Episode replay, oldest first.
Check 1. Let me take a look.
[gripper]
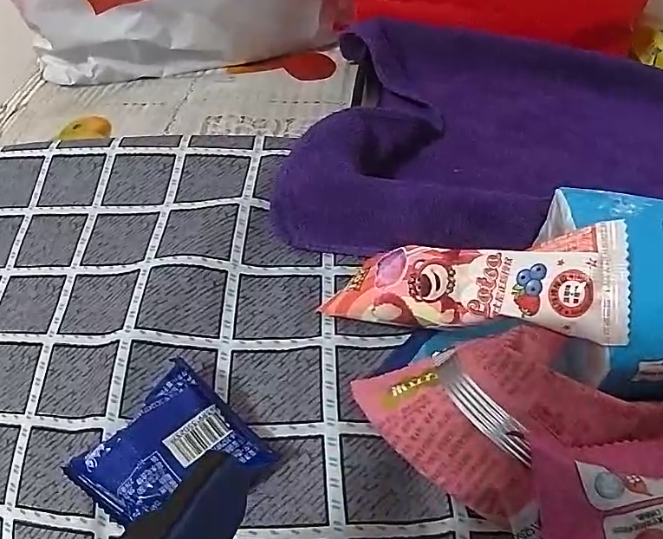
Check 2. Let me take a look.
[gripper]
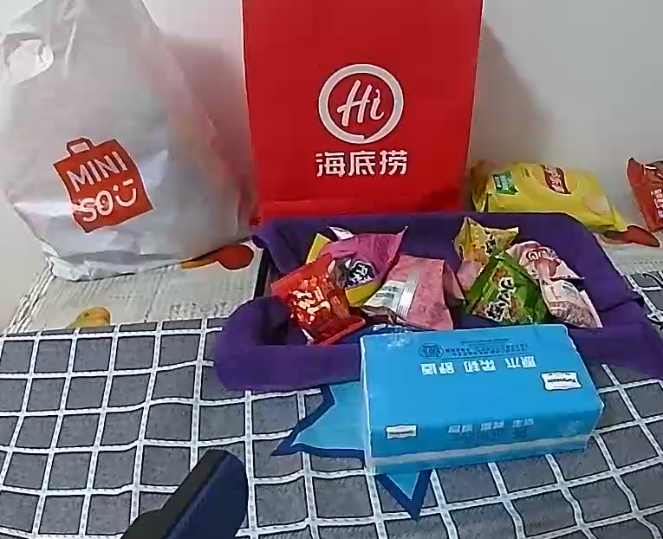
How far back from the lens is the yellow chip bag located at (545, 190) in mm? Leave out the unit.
592
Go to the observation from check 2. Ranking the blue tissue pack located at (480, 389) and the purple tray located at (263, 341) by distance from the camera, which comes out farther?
purple tray
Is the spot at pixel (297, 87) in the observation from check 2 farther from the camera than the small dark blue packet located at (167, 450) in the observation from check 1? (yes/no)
yes
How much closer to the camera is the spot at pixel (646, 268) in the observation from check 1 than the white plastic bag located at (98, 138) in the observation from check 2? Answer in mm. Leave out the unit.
307
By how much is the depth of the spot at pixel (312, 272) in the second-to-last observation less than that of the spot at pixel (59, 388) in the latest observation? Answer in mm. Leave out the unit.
180
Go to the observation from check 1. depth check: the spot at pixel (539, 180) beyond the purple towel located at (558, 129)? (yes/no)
no
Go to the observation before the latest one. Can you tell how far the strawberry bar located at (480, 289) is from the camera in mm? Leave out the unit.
170
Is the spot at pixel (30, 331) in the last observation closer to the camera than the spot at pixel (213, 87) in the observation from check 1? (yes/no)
no
